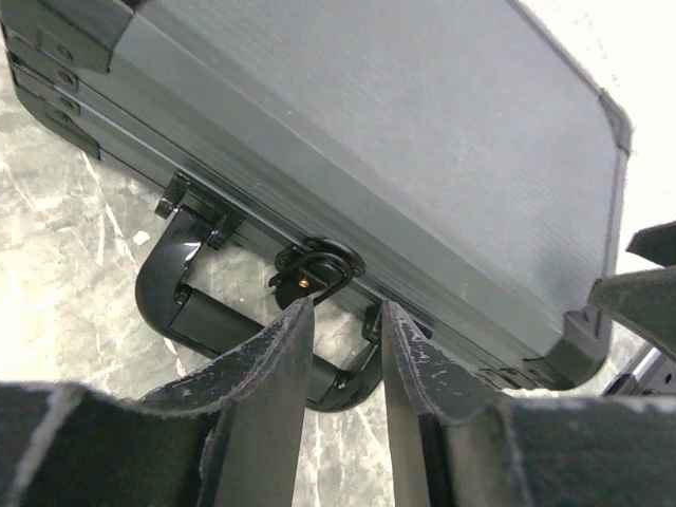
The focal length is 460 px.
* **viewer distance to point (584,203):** 26.2 cm
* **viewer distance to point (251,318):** 25.6 cm
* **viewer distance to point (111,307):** 22.5 cm
